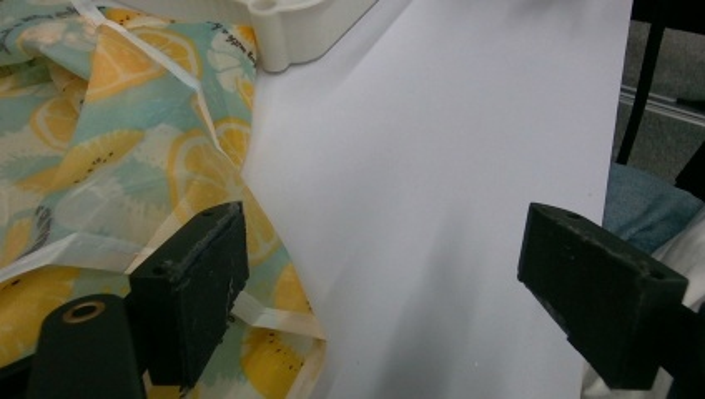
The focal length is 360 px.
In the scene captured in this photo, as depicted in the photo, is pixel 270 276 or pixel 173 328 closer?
pixel 173 328

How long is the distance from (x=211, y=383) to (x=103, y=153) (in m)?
0.076

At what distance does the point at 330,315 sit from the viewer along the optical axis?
135 mm

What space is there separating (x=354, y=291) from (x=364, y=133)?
8.3 cm

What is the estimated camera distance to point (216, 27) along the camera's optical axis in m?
0.184

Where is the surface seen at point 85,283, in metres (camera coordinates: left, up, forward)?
(0.061, -0.019, 0.082)

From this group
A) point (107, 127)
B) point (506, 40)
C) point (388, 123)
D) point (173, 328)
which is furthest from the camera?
point (506, 40)

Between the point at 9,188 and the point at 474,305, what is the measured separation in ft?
0.527

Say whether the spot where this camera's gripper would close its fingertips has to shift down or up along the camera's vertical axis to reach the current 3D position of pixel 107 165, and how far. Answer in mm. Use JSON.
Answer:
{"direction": "up", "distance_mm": 17}

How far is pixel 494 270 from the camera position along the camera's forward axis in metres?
0.146

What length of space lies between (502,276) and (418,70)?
129mm

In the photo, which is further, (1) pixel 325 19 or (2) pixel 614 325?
(1) pixel 325 19

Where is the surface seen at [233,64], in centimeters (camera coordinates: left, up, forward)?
(5.9, 6.8, 17.9)

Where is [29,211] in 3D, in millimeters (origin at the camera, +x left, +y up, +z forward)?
(93, -4, 103)

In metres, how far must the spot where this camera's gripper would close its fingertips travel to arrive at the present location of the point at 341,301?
0.042

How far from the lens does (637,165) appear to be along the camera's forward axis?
99.4 centimetres

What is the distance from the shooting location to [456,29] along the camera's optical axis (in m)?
0.236

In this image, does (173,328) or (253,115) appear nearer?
(173,328)

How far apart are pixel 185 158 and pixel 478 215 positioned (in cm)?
11.9

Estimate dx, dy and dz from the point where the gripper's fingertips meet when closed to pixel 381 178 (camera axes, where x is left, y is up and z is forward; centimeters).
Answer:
(-0.4, 1.7, 5.6)

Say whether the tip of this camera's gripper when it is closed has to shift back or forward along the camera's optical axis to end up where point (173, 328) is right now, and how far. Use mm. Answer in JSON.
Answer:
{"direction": "back", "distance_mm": 50}

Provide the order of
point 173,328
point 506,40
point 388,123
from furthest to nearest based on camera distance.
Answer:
point 506,40 → point 388,123 → point 173,328

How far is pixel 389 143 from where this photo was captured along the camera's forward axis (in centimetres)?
18.2

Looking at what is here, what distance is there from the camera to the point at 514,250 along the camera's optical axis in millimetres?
151

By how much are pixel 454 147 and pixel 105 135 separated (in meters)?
0.146

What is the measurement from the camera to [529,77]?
21.1 cm

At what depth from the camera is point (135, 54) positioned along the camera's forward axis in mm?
129
